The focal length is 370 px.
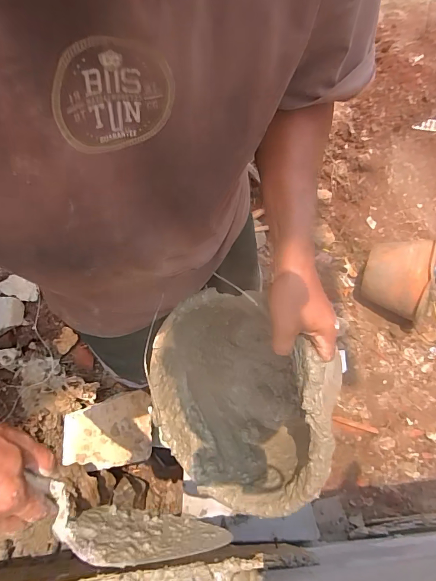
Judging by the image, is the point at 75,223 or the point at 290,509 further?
the point at 290,509

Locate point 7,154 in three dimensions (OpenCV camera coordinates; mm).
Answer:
(-120, -78, 213)

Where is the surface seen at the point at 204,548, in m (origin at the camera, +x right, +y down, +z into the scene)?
(-0.014, 0.259, 0.374)

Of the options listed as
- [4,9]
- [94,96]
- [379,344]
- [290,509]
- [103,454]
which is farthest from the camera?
[379,344]

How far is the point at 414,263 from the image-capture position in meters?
1.139

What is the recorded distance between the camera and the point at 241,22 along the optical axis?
0.743 feet

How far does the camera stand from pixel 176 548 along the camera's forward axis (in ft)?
1.190

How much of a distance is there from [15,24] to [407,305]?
122.7 centimetres

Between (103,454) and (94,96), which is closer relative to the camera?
(94,96)

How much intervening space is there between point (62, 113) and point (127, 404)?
847mm

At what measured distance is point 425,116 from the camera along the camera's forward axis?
4.732 feet

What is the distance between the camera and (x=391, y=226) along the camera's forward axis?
4.534 ft

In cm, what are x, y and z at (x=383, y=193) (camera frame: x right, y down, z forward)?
(63.6, -37.2, 143.3)

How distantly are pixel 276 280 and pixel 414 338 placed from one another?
3.423ft

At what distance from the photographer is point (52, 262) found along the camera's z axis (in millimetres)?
325

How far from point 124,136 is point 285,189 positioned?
178 mm

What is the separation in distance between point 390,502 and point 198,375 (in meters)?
0.760

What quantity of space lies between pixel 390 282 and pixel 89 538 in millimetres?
1065

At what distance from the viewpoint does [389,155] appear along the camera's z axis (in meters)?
1.448

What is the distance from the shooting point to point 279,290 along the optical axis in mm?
385

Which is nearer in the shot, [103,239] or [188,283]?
[103,239]

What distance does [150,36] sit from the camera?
0.193 m

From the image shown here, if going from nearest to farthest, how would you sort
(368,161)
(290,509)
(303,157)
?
(303,157), (290,509), (368,161)
